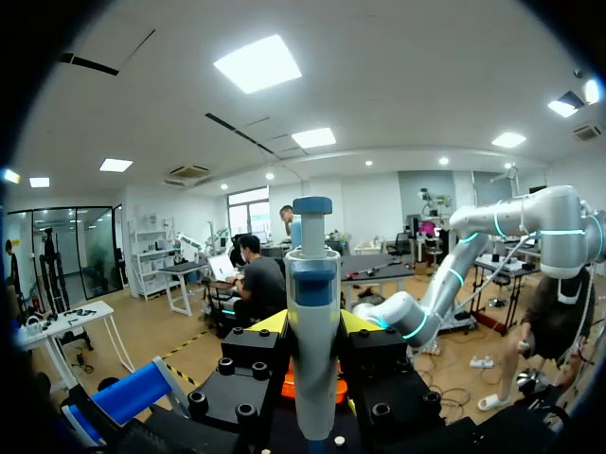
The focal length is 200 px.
Which of pixel <462, 309> or pixel <215, 139> is the shorter distance from the camera?
=> pixel <462, 309>
At what distance from the camera does pixel <368, 300> appear? Give it in centimetres. No need to be exact. Digits only.
=> 225
Find the depth of pixel <268, 200>. Give it in centimetres. No need to be exact. Digits only.
=> 561
Please report the distance between the lens and pixel <205, 255>. Give it in centimetres. No need to be exact. Digits only.
=> 254
Camera-to-pixel <336, 131> range? Give it in centimetres. No need to be exact. Digits only.
=> 279
How far off is pixel <268, 200> from pixel <462, 309>? Give it in centimetres. No need to be exact. Digits only.
=> 526
